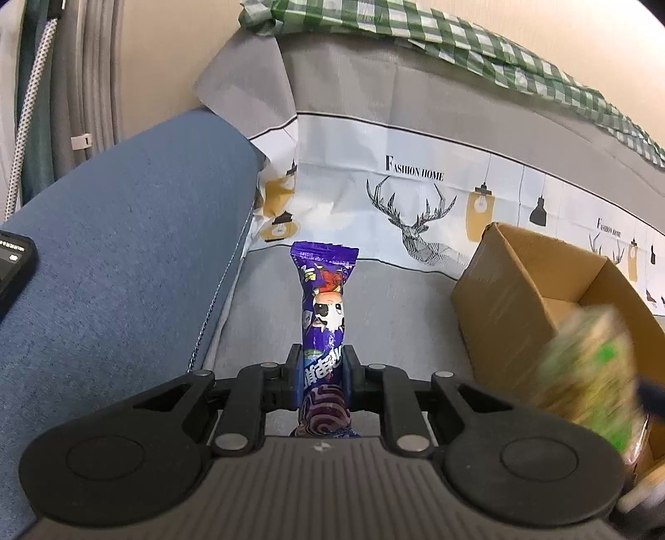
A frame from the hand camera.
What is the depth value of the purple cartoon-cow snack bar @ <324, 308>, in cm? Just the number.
15.3
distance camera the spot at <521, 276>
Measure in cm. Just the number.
26.1
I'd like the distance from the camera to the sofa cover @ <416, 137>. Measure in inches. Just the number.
20.2
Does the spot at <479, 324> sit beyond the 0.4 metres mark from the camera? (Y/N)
N.
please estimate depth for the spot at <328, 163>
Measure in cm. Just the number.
51.6
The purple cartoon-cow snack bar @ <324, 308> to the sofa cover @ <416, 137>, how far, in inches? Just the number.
19.1
